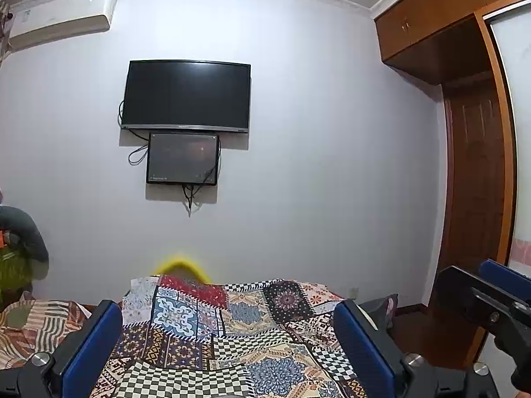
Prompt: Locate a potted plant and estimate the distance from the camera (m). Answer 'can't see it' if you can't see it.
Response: can't see it

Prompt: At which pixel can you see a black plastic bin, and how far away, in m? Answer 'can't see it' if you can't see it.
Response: can't see it

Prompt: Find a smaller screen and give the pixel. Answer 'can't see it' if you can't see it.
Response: (182,158)

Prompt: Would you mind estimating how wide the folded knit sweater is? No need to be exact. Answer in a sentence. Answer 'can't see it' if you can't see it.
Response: can't see it

